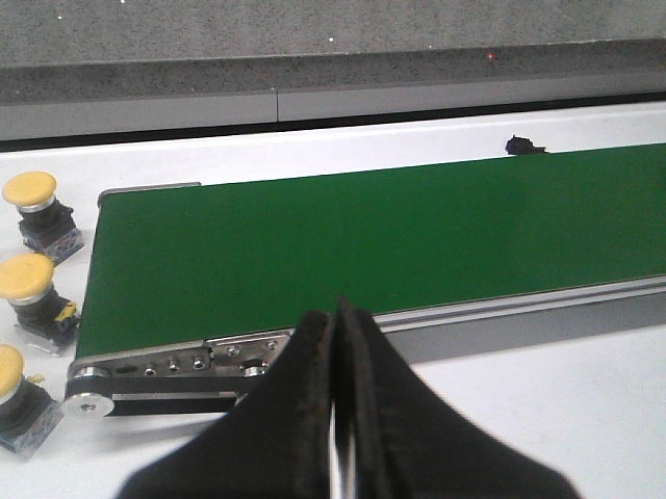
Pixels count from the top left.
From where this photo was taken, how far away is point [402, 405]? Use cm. 7.6 cm
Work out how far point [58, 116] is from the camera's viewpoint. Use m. 0.538 m
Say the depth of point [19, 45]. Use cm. 51.7 cm
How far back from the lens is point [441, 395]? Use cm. 37.2 cm
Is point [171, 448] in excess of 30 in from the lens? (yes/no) no
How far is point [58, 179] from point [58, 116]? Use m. 0.070 m
